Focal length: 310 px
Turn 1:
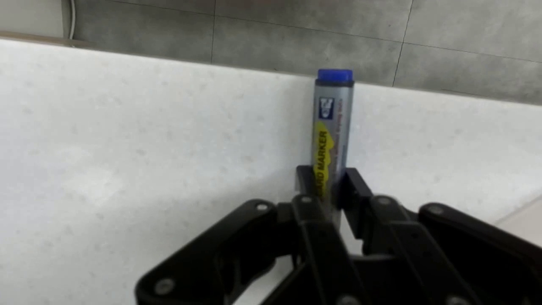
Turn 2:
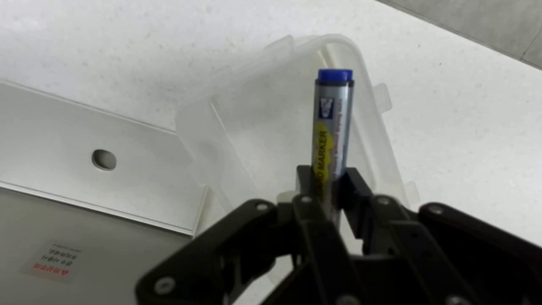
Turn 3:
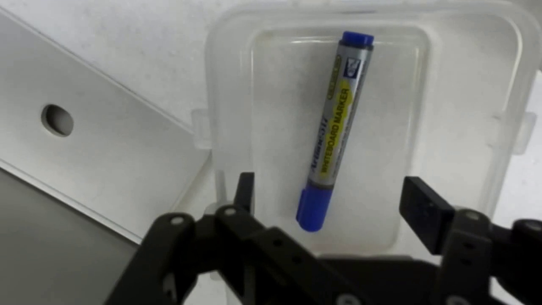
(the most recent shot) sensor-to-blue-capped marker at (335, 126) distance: 18.0 centimeters
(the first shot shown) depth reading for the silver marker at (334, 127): 15.0 centimeters
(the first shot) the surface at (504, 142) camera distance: 17.5 centimeters
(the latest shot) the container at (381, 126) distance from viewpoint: 20.0 centimeters
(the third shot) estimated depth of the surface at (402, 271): 9.1 centimeters
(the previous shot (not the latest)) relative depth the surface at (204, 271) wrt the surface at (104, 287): -14.1 centimeters
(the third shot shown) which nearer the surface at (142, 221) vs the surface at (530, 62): the surface at (530, 62)
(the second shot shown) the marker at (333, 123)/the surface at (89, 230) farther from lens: the surface at (89, 230)
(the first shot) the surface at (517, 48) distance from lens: 103.5 centimeters
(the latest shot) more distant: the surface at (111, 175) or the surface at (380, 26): the surface at (111, 175)
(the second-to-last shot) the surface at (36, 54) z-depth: 24.4 centimeters
